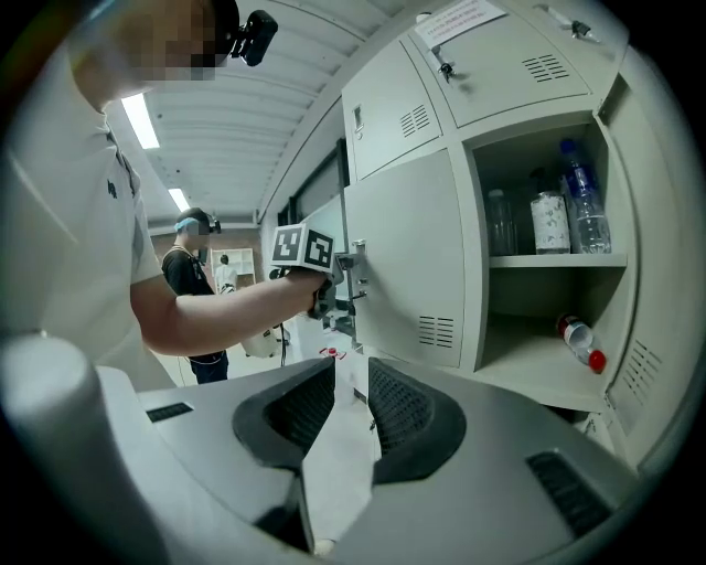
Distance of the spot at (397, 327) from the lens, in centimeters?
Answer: It's roughly 37.7 cm from the lens.
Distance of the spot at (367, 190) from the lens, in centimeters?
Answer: It's roughly 40.9 cm from the lens.
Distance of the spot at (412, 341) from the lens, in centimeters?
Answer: It's roughly 34.8 cm from the lens.
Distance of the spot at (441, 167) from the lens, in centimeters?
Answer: It's roughly 25.4 cm from the lens.
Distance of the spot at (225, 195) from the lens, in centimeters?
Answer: It's roughly 271.0 cm from the lens.
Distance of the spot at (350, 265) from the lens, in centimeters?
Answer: It's roughly 34.7 cm from the lens.
